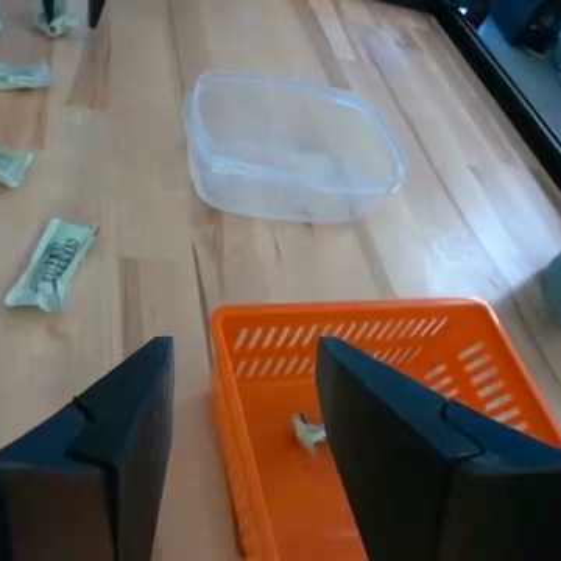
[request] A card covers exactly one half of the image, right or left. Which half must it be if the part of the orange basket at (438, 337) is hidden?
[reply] right
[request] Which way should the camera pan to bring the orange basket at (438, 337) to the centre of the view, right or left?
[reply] right
